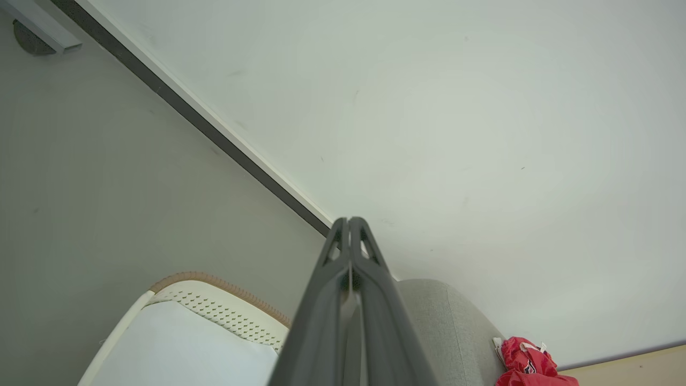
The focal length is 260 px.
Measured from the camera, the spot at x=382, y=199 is 30.5 inches away.
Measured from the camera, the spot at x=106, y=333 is 14.7 inches away.
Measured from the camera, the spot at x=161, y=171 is 21.8 inches away.
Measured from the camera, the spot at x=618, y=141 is 23.6 inches away.
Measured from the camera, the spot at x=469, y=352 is 20.3 inches away.
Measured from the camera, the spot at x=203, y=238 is 22.2 inches away.
